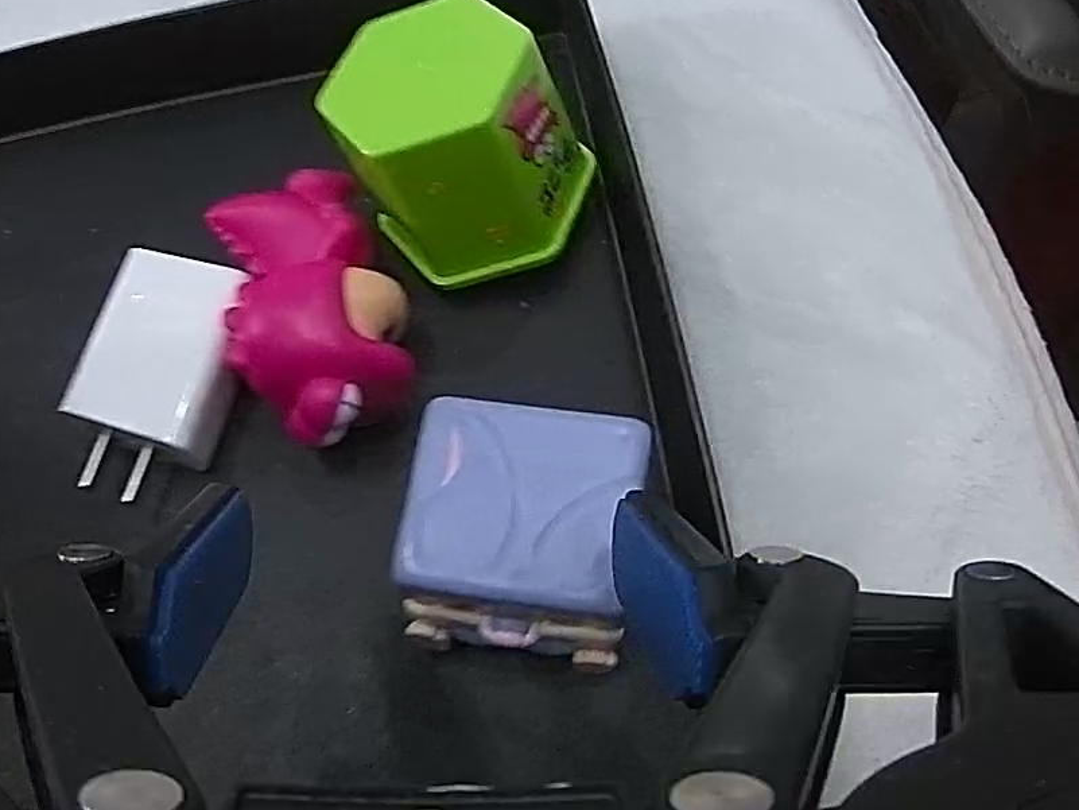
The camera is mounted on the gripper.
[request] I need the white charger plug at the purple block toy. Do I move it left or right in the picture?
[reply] Right
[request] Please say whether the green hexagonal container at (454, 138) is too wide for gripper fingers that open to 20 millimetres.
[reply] Yes
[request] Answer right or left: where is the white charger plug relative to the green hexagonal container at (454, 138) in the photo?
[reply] Left
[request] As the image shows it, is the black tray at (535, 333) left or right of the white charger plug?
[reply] Right
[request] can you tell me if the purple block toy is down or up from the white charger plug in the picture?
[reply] Down
